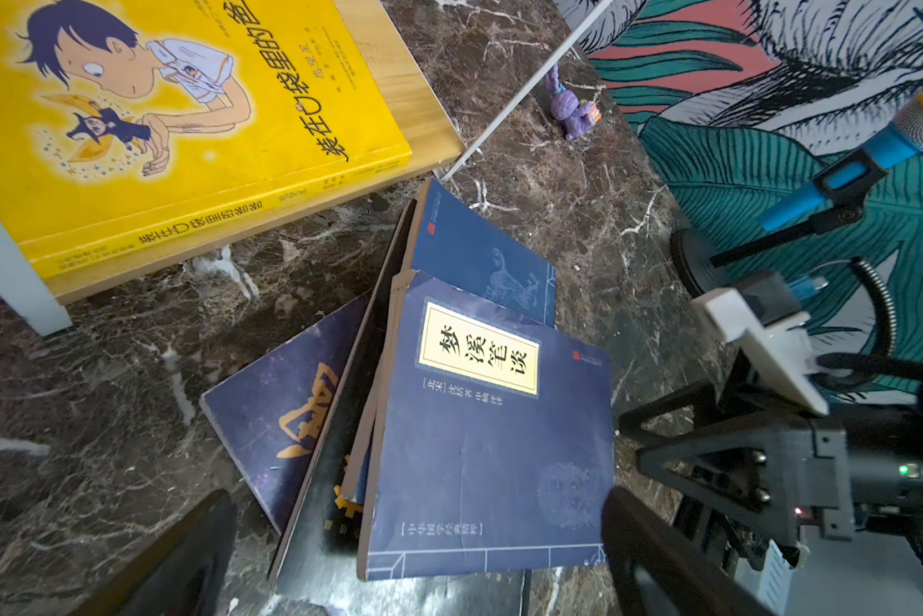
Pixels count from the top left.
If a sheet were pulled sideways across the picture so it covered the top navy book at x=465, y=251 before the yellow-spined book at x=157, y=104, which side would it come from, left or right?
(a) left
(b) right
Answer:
(b) right
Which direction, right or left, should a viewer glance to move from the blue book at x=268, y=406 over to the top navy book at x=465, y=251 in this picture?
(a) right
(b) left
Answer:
(a) right
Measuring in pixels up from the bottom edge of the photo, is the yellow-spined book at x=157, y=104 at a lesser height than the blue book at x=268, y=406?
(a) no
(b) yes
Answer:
(a) no
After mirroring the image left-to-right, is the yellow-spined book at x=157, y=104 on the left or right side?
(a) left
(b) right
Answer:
(b) right
